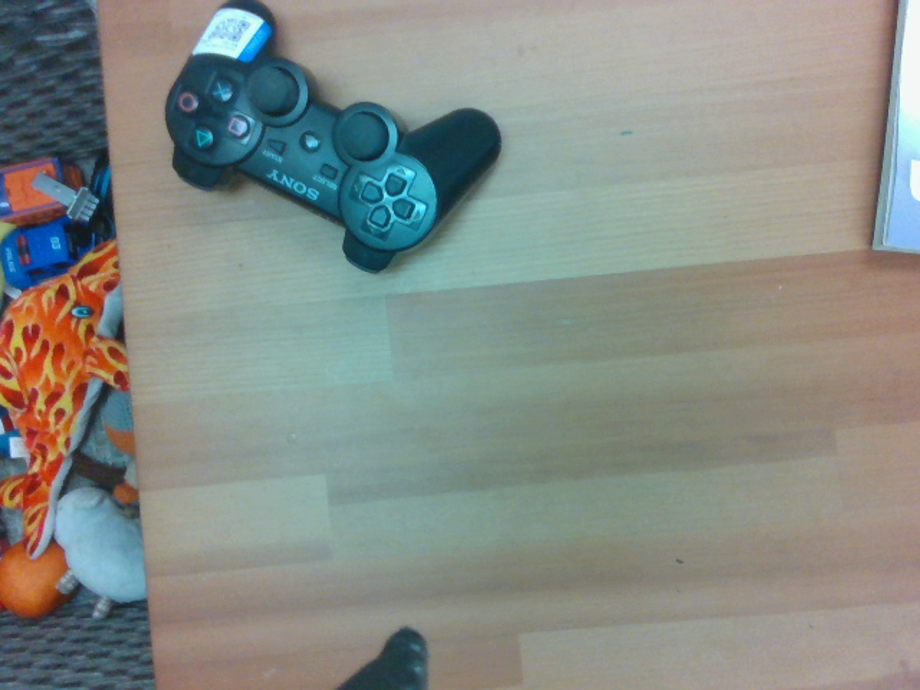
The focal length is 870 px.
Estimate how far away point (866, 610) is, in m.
0.436
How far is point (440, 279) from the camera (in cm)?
44.2
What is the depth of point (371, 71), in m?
0.444
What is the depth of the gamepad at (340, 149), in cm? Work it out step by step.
Real span ≈ 13.8 cm
Edges: (183, 71), (453, 206)
Span in pixels = √((453 - 183)² + (206 - 71)²) = 302 px
Depth = focal length × real span / span in pixels = 870 × 13.8 / 302 = 39.8 cm
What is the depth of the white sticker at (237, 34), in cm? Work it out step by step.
Real span ≈ 2.8 cm
Edges: (206, 30), (266, 39)
Span in pixels = √((266 - 206)² + (39 - 30)²) = 61 px
Depth = focal length × real span / span in pixels = 870 × 2.8 / 61 = 39.9 cm
